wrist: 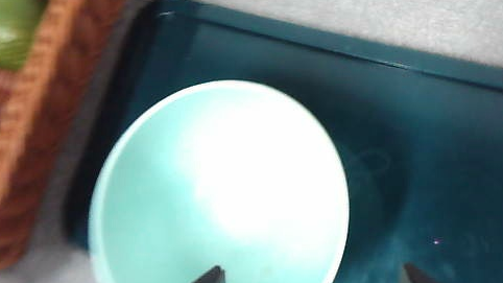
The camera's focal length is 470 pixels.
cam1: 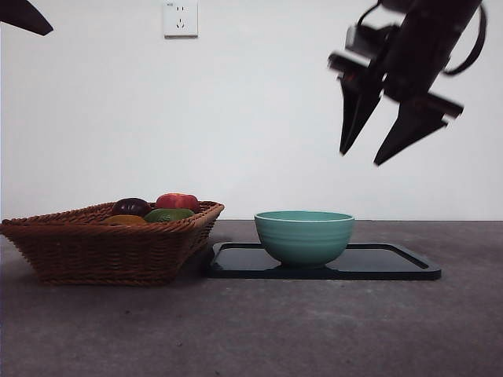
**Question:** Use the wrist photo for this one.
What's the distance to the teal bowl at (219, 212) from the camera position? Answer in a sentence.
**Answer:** The z-distance from the camera to the teal bowl at (219, 212) is 10.4 in.

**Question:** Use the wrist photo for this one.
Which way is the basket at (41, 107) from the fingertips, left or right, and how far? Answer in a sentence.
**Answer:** The lateral shift required before the jaws line up with the basket at (41, 107) is 5.6 in left.

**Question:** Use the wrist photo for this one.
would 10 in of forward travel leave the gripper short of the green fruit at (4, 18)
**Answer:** no

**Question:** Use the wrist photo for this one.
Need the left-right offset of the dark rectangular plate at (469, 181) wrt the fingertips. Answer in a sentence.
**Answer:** Taken left-right from the claw, the dark rectangular plate at (469, 181) is located 3.1 in right.

